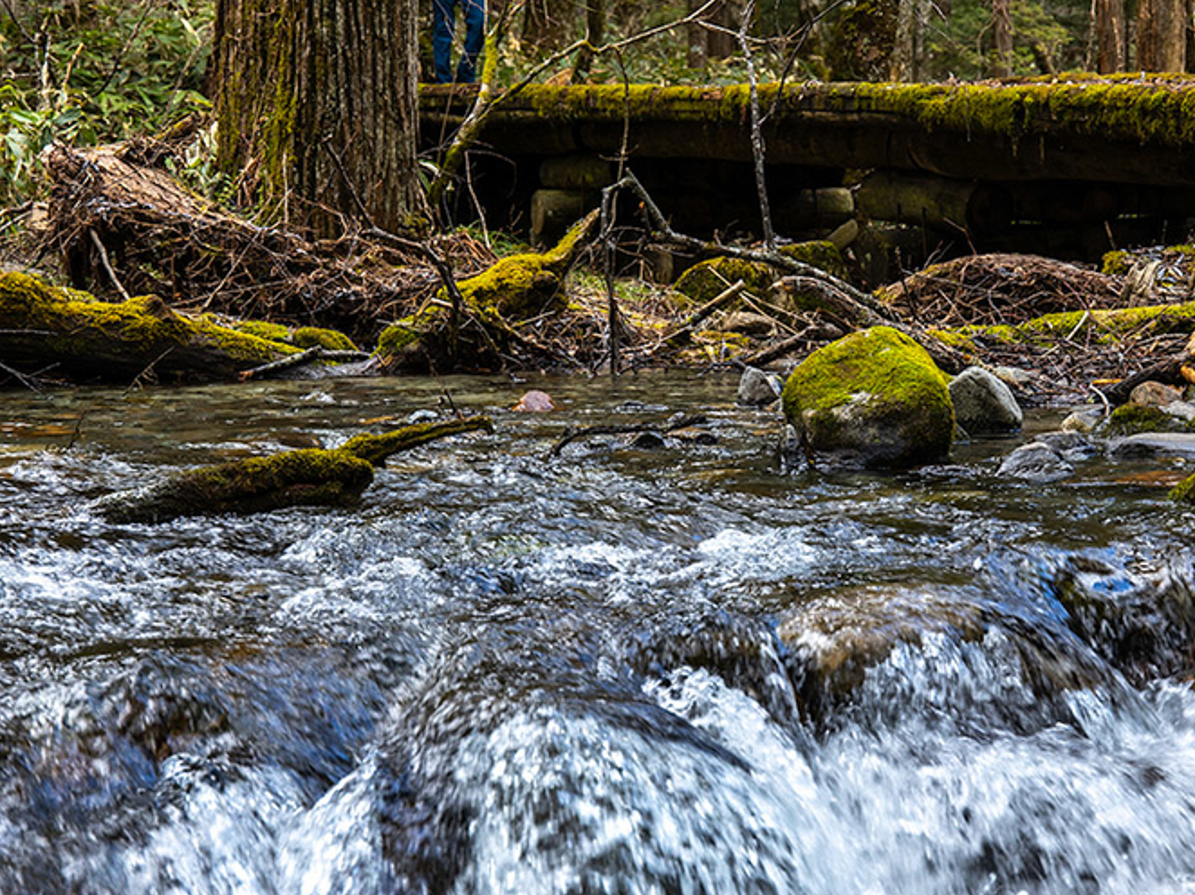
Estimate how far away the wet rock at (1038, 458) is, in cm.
574.6
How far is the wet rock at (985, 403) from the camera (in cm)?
639.8
